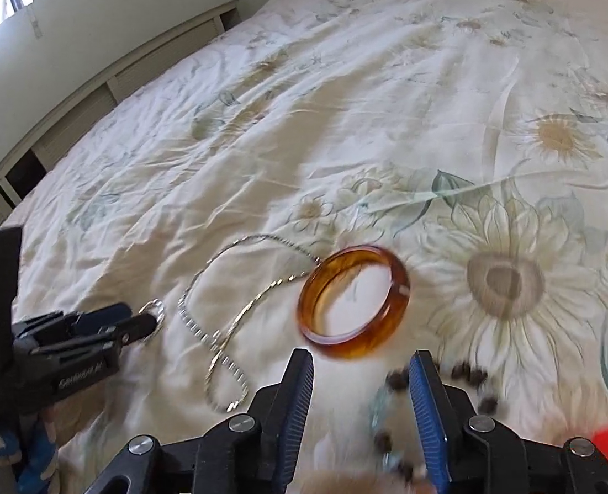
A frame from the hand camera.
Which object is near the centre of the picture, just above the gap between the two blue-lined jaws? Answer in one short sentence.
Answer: It is an amber-brown, ring-shaped bangle.
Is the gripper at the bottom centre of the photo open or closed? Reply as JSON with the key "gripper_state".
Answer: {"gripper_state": "open"}
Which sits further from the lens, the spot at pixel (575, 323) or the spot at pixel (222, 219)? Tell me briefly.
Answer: Looks like the spot at pixel (222, 219).
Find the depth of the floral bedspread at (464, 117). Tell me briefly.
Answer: I'd say 30.3 cm.
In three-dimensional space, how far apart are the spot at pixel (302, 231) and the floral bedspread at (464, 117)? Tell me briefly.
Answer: Just about 20.7 cm.
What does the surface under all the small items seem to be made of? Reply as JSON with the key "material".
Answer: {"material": "fabric"}
